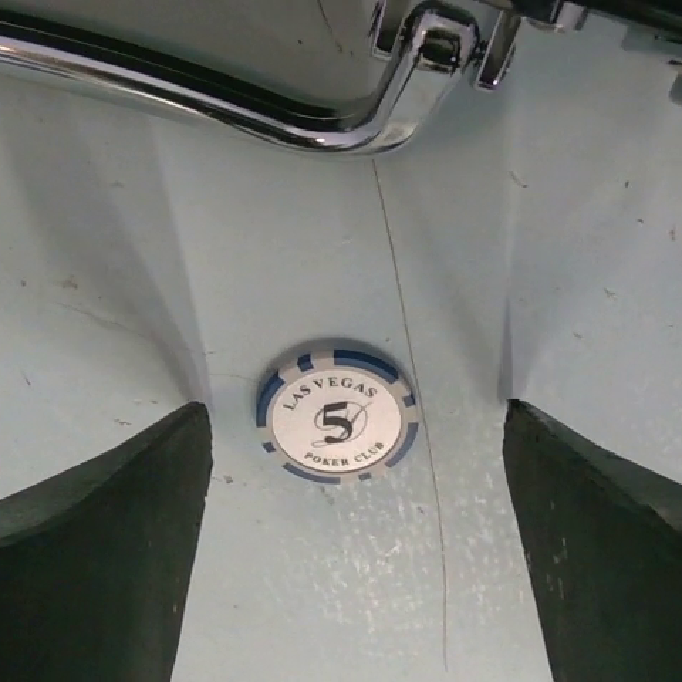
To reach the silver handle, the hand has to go left.
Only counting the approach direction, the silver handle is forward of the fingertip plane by 2.1 centimeters.
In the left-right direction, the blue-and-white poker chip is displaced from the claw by 0.4 centimeters left.
